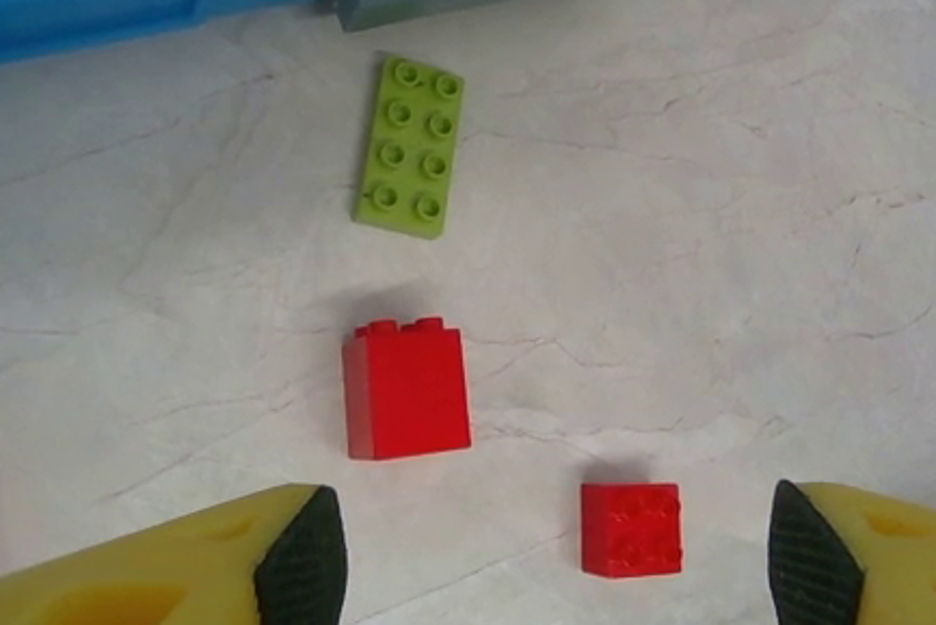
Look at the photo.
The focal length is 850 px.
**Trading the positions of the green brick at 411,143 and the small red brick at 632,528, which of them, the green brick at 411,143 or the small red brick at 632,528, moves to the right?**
the green brick

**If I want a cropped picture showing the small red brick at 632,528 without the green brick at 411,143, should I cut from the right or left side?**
left

